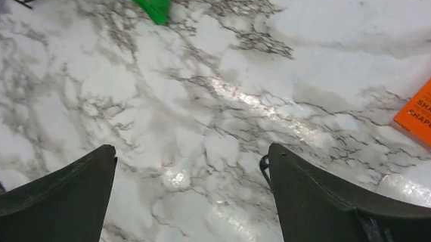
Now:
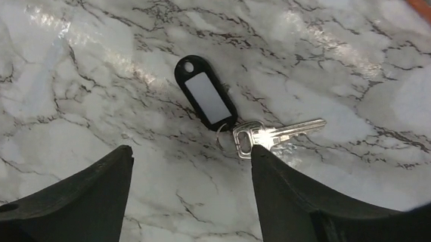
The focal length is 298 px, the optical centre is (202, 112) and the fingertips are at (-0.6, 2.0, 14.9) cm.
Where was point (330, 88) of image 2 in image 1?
[355, 177]
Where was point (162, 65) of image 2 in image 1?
[253, 160]
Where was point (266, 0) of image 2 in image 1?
[311, 126]
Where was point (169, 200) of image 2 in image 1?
out of view
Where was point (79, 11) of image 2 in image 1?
[213, 131]
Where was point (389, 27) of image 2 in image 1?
[386, 141]
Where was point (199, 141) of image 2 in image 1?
[272, 209]
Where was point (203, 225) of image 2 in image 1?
out of view
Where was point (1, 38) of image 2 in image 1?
[172, 143]
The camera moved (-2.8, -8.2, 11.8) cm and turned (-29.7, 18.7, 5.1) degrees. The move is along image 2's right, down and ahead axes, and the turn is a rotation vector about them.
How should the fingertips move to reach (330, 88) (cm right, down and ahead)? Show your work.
Same point in image 1: (355, 177)
Lens distortion: small
Corrected for the turn = (355, 177) rotated by (29.7, -18.7, -5.1) degrees = (246, 10)
Shift in x = 246 − 330 = -84 px
Pixels from centre = 246 − 202 = 44 px
Depth = (focal length × move right − pixels from centre × move ahead) ÷ shift = (298 × (-2.8) − 44 × 11.8) ÷ (-84) = (-834.4 − 519.2) ÷ (-84) = -1353.6 ÷ (-84) = 16.1 cm
Right of the camera = (x − centre x) × depth ÷ focal length = (330 − 202) × 16.1 ÷ 298 = 6.9 cm
Down from the camera = (y − centre y) × depth ÷ focal length = (88 − 112) × 16.1 ÷ 298 = -1.3 cm
From the fingertips = (right, down, depth) − fingertips = (6.9, -1.3, 16.1) − (-0.6, 2.0, 14.9) = (7.5, -3.3, 1.2) cm
Is that point where the fingertips would close? no
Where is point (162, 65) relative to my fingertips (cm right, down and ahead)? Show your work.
Same point in image 1: (253, 160)
Lens distortion: small
Corrected for the turn = (253, 160) rotated by (29.7, -18.7, -5.1) degrees = (150, -1)
Shift in y = -1 − 65 = -66 px
Pixels from centre = -1 − 112 = -113 px
Depth = (focal length × move down − pixels from centre × move ahead) ÷ shift = (298 × (-8.2) − (-113) × 11.8) ÷ (-66) = (-2443.6 − (-1333.4)) ÷ (-66) = -1110.2 ÷ (-66) = 16.8 cm
Right of the camera = (x − centre x) × depth ÷ focal length = (162 − 202) × 16.8 ÷ 298 = -2.3 cm
Down from the camera = (y − centre y) × depth ÷ focal length = (65 − 112) × 16.8 ÷ 298 = -2.6 cm
From the fingertips = (right, down, depth) − fingertips = (-2.3, -2.6, 16.8) − (-0.6, 2.0, 14.9) = (-1.7, -4.6, 1.9) cm
Is that point where the fingertips would close? no
